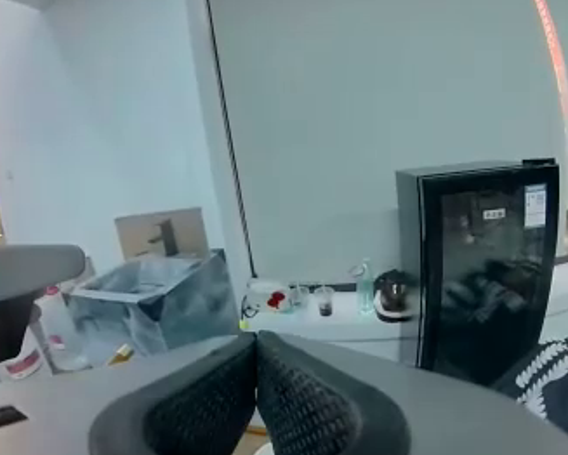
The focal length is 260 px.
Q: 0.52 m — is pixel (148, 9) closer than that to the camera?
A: No
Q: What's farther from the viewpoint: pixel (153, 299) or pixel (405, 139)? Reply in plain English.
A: Of the pair pixel (153, 299) and pixel (405, 139), the one farther out is pixel (405, 139).
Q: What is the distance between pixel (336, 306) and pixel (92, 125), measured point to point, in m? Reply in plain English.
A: The segment joining pixel (336, 306) and pixel (92, 125) has a length of 1.73 m.
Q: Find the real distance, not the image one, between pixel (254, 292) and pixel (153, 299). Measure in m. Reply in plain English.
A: The vector from pixel (254, 292) to pixel (153, 299) has a length of 0.65 m.
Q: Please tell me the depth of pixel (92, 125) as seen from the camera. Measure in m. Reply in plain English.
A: From where the picture was taken, pixel (92, 125) is about 1.25 m away.
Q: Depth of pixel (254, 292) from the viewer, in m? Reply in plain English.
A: Measured from the camera, pixel (254, 292) is 1.33 m away.
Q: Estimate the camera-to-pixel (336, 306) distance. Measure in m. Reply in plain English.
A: From the lens, pixel (336, 306) is about 1.32 m away.
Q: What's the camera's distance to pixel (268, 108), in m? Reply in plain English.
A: Pixel (268, 108) has a depth from the camera of 1.23 m.
